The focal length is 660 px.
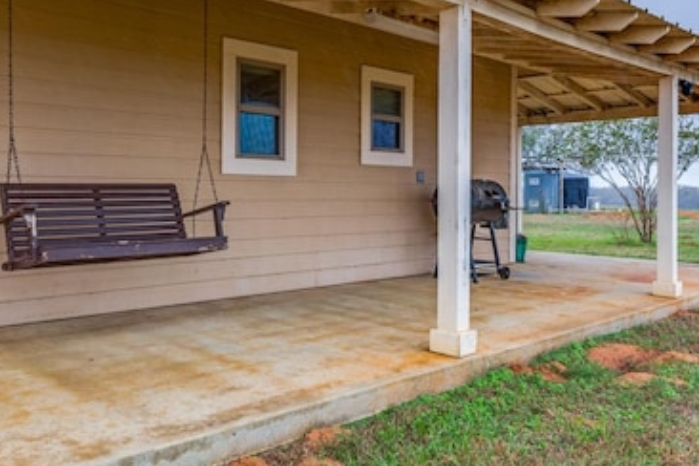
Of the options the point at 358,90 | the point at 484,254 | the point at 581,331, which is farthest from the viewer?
the point at 484,254

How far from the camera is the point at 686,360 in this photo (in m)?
4.59

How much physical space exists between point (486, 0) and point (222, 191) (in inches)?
93.2

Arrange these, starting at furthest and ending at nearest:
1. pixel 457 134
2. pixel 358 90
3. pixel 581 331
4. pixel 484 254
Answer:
pixel 484 254, pixel 358 90, pixel 581 331, pixel 457 134

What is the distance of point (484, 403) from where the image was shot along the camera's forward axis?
3409 millimetres

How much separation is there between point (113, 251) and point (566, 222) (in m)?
17.6

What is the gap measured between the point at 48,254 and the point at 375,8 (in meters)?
3.18

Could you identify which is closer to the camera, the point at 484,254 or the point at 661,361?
the point at 661,361

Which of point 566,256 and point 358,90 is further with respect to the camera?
point 566,256

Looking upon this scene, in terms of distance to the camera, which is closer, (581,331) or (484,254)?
(581,331)

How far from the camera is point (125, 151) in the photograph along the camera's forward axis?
14.6ft

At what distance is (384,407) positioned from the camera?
324 centimetres

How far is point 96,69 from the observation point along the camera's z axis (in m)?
4.24

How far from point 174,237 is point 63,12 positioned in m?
1.65

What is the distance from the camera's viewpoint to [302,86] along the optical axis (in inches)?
223

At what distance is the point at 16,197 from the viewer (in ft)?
11.9

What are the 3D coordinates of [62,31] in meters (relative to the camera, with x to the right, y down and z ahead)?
(-1.88, -1.32, 4.05)

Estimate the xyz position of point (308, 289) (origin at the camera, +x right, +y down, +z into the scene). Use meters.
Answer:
(-0.37, 0.48, 5.82)

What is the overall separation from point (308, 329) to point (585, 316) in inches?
86.3

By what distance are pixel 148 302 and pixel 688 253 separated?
31.2ft

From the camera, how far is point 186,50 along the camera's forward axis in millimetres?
4784

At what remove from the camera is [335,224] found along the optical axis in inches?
241

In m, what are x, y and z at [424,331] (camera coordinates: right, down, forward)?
(0.47, 0.62, 4.40)
